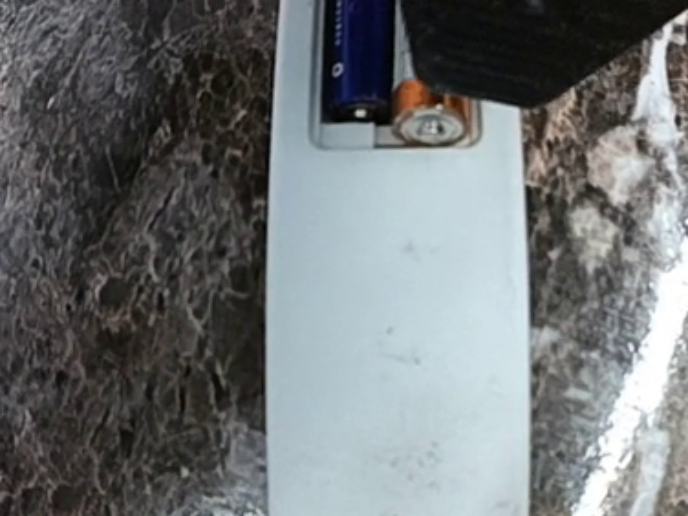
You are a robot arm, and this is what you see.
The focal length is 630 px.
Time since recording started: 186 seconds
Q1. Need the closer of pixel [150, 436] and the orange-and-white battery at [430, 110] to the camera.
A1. The orange-and-white battery at [430, 110]

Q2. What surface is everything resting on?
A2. It's a shiny, dark brown and grey surface with a marbled, stone-like pattern.

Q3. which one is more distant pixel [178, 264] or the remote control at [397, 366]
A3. Pixel [178, 264]

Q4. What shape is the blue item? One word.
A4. Cylinder

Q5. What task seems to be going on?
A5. Batteries are being put into or taken out of a remote control.

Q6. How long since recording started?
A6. 186 seconds

